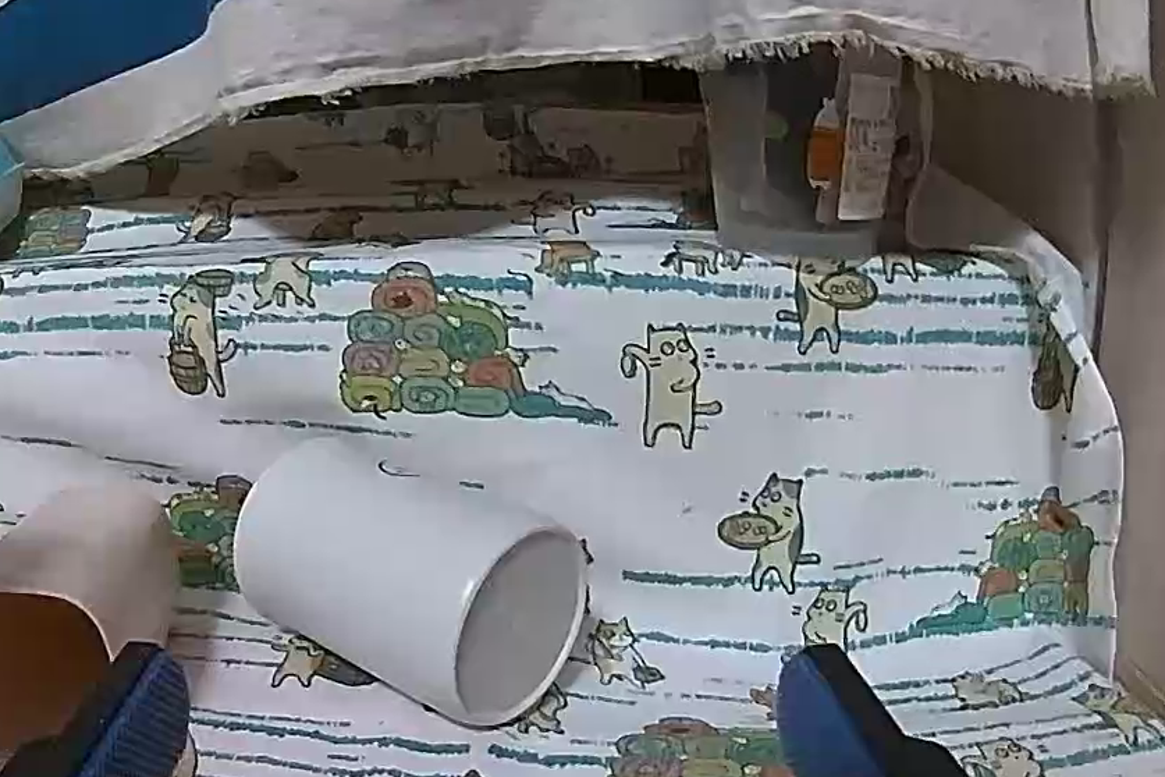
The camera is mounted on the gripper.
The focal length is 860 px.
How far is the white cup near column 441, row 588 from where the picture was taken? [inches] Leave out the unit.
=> 10.4
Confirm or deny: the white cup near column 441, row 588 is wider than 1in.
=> Yes
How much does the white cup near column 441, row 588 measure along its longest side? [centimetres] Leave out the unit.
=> 13.1
